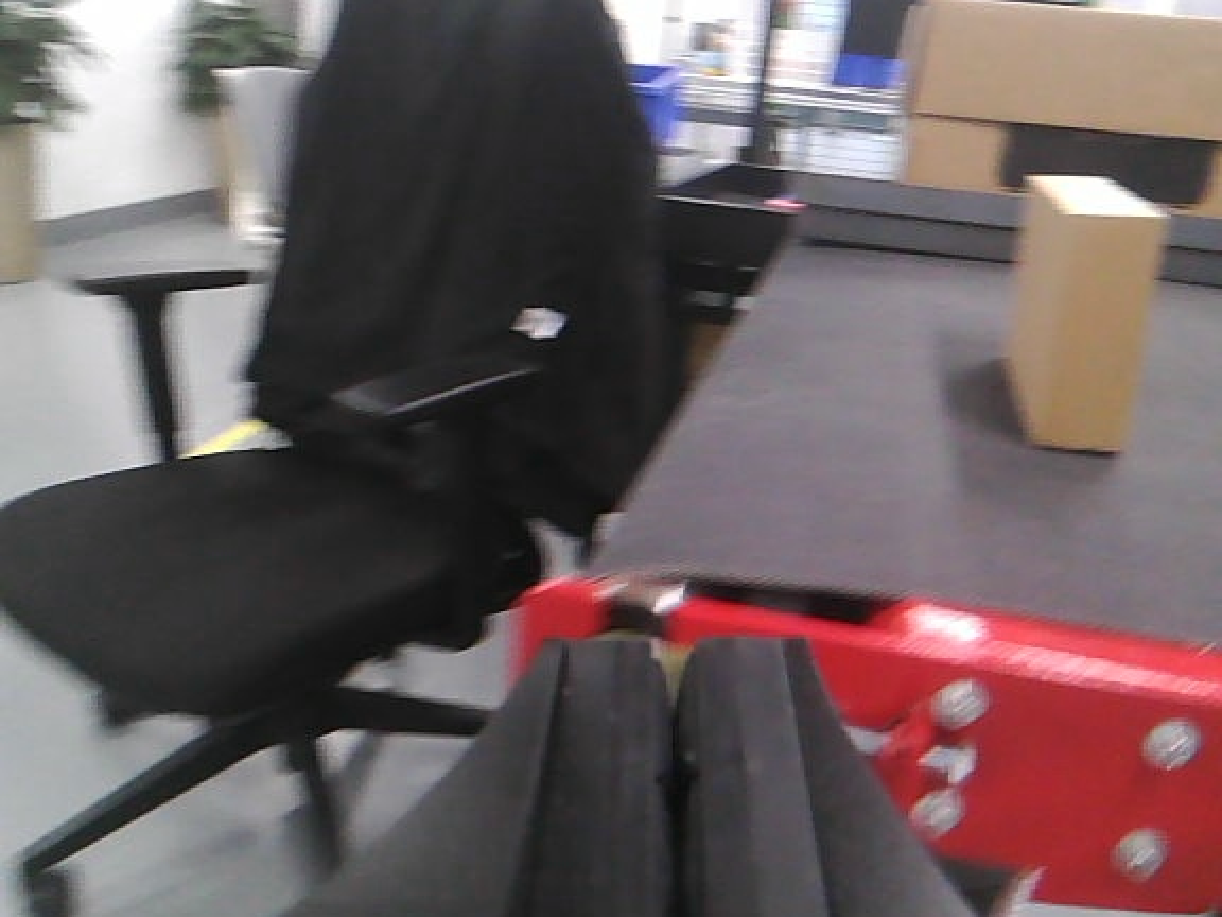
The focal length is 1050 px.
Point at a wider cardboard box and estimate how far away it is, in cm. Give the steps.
Location: (1214, 102)
Edges: (1118, 174), (1131, 14)
Apparent span = √((1131 - 1118)² + (174 - 14)²) = 161 px
True span ≈ 17.2 cm
Depth = focal length · true span / apparent span = 1050 · 17.2 / 161 = 112.2 cm
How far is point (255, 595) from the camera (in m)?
1.136
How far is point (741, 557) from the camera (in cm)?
49.1
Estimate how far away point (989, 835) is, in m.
0.421
